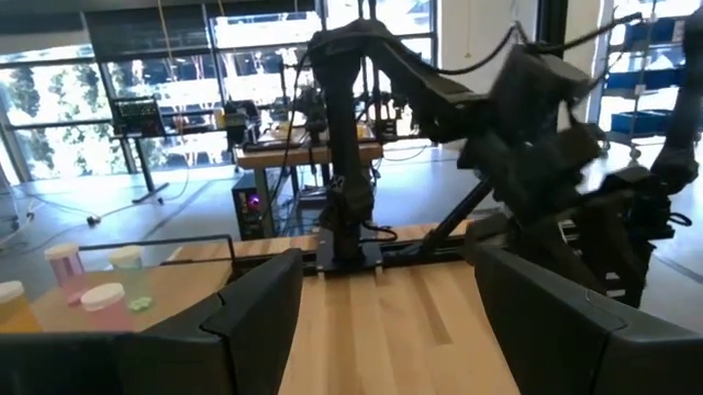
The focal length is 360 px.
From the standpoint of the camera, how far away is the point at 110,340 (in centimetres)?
3.6

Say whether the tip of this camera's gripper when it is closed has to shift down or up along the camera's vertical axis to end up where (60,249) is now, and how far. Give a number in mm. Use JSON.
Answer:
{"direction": "down", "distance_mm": 31}

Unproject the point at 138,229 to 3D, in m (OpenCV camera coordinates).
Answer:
(-1.954, 0.262, 3.189)

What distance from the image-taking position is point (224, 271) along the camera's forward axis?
16.40 inches

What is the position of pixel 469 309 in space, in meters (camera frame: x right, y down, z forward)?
(0.176, 0.168, 0.545)

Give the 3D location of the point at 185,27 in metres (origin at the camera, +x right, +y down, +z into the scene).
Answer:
(-1.972, -2.007, 4.084)

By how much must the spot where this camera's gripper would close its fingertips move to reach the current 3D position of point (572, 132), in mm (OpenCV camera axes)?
(173, -77, 187)

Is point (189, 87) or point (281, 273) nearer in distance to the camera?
point (281, 273)

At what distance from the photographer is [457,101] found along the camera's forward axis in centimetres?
38.9

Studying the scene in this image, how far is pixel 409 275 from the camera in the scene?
0.653 metres

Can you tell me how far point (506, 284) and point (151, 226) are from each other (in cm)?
367.8

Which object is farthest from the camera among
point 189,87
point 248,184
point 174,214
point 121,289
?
point 189,87

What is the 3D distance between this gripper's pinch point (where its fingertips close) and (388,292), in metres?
0.519

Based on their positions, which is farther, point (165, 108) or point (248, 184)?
point (165, 108)

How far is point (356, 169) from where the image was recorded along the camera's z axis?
2.043 ft

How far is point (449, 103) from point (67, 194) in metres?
5.332

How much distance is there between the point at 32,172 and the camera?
4.327 m

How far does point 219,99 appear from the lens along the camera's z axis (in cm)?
433.1

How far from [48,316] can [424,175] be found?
159.30 inches

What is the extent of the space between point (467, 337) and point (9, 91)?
18.518ft

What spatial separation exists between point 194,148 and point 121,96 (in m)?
1.009

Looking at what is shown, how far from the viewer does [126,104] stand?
13.198 ft

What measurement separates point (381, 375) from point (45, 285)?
2852 millimetres

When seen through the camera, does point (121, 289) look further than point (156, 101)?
No

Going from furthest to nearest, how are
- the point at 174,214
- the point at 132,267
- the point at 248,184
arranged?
the point at 174,214 → the point at 248,184 → the point at 132,267

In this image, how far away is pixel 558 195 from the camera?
31.6cm

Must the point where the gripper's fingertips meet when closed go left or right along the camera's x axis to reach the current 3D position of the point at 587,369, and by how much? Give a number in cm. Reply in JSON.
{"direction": "right", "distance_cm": 3.1}
